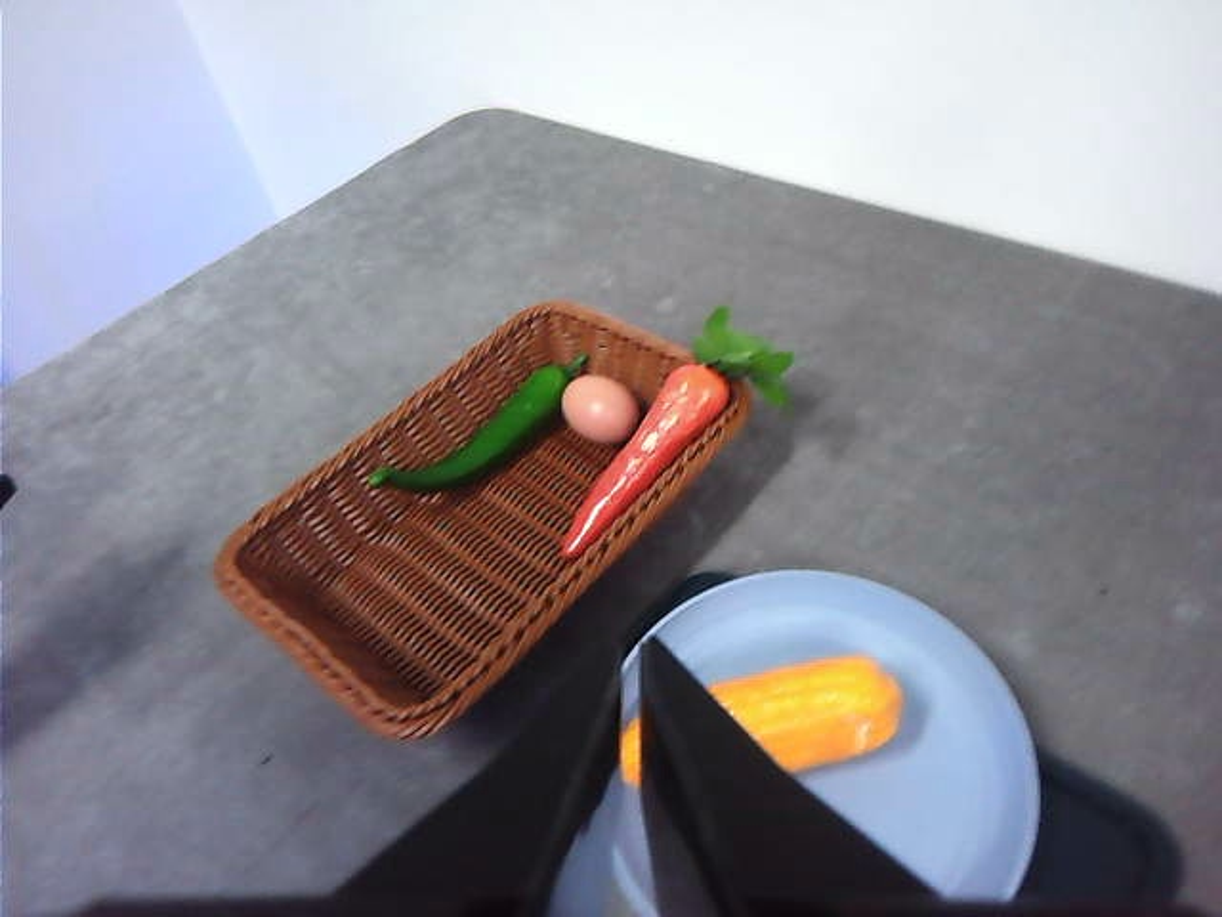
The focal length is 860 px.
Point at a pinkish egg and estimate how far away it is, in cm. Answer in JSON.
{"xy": [600, 409], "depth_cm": 55.0}
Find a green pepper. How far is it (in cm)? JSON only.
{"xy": [531, 405], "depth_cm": 57.7}
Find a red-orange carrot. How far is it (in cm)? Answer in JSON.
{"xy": [694, 392], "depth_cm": 50.1}
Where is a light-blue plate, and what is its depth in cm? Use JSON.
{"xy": [944, 797], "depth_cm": 40.1}
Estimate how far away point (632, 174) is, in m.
0.853
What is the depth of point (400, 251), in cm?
81.1
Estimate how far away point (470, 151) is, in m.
0.935
